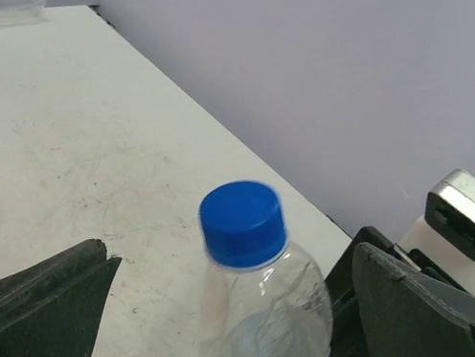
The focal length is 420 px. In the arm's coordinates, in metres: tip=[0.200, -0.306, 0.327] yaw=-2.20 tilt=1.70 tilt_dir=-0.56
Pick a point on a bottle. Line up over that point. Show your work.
Bottle: at (266, 306)
Spot straight below the gripper: (228, 248)
Error right in the image ≈ 0.024 m
Error up in the image ≈ -0.007 m
Image right, in the arm's axes = (cos(yaw), sin(yaw)) = (cos(-2.20), sin(-2.20)) = (-0.589, -0.808)
Image up, in the arm's axes = (-sin(yaw), cos(yaw)) = (0.808, -0.589)
Move = error right · image right + error up · image up = 0.024 · (-0.589, -0.808) + (-0.007) · (0.808, -0.589) = (-0.020, -0.015) m
Target = tip + move = (0.200, -0.306) + (-0.020, -0.015) = (0.180, -0.321) m
Length of the move = √((-0.020)² + (-0.015)²) = 0.025 m
Already lined up (within 0.02 m)? 0.025 ≥ 0.02, so no
